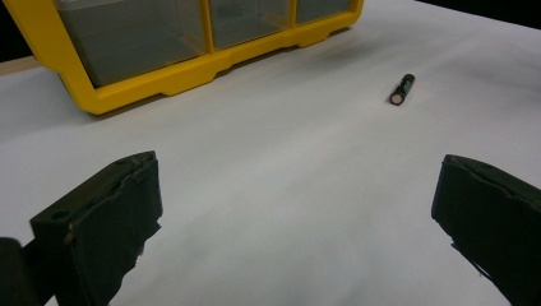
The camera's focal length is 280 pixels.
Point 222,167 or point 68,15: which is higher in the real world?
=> point 68,15
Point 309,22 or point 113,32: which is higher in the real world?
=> point 113,32
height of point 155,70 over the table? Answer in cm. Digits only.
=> 2.6
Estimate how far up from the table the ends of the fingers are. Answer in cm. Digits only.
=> 7.4
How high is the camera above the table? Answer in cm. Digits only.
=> 15.8
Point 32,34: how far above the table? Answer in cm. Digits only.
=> 8.0
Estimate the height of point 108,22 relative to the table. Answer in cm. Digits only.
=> 7.6
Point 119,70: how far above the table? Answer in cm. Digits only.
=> 3.6
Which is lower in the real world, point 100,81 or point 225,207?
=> point 225,207
